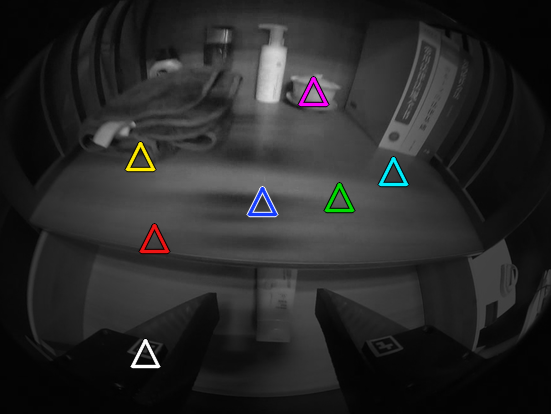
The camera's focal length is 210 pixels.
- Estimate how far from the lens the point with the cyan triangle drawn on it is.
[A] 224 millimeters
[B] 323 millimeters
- [A] 224 millimeters
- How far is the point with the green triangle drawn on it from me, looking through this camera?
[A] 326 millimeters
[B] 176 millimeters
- [B] 176 millimeters
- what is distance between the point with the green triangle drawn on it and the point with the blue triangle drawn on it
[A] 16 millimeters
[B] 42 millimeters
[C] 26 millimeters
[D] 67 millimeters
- [D] 67 millimeters
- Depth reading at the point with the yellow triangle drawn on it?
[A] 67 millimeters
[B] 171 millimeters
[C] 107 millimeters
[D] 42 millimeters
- [B] 171 millimeters
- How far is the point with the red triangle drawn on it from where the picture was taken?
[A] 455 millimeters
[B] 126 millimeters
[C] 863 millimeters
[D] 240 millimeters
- [B] 126 millimeters
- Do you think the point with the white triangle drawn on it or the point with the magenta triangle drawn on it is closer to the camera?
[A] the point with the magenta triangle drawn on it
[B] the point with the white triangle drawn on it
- [B] the point with the white triangle drawn on it
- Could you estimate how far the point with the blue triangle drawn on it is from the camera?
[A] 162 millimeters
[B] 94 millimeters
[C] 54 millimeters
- [A] 162 millimeters
